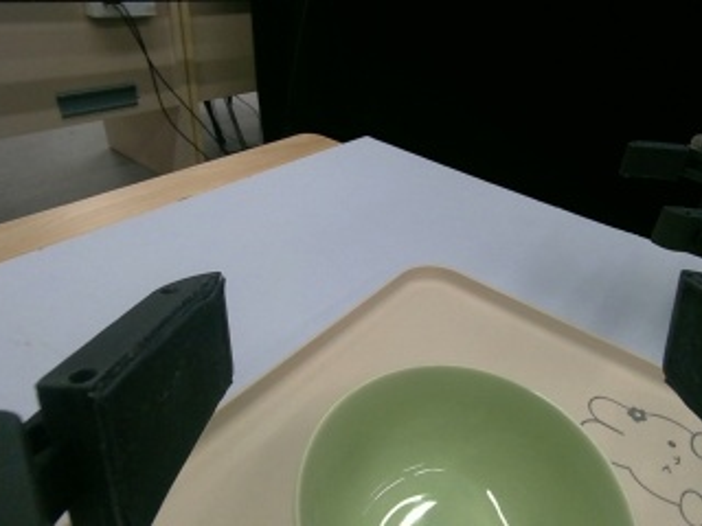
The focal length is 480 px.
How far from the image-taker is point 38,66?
3.862 ft

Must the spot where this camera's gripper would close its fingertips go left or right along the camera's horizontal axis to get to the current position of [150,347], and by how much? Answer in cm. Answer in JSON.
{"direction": "left", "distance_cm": 4.9}

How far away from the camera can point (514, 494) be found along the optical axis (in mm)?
210

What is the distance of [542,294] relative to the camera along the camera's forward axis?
37.1 centimetres

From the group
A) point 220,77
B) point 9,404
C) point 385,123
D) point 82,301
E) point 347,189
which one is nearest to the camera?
point 9,404

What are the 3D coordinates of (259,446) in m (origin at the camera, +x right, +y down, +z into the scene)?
(-0.046, 0.094, 0.249)

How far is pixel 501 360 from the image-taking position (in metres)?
0.307

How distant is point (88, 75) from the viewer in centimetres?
126.2

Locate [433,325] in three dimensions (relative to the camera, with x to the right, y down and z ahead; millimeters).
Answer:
(58, 44, 332)

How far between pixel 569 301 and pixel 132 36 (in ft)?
4.397

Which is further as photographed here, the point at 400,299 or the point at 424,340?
the point at 400,299

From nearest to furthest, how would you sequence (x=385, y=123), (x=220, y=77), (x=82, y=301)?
1. (x=82, y=301)
2. (x=385, y=123)
3. (x=220, y=77)

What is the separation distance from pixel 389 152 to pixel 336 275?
26.8 cm

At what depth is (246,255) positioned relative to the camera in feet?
1.281

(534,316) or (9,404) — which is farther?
(534,316)

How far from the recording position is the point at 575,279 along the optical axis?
0.391m

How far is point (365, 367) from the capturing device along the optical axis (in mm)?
296

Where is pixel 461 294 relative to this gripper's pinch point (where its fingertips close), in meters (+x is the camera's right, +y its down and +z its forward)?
(0.066, 0.017, 0.252)

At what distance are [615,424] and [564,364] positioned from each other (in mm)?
49

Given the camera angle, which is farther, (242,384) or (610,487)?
(242,384)

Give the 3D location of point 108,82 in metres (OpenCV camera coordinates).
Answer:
(-0.630, -0.474, 1.302)

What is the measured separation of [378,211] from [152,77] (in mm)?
1173

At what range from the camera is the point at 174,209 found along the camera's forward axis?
1.446 ft

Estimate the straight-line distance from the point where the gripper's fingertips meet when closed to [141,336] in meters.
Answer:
0.065

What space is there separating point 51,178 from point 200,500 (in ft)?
5.788

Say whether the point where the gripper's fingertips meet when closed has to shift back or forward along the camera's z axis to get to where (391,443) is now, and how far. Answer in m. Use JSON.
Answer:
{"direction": "forward", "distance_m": 0.108}

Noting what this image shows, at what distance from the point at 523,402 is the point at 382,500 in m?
0.081
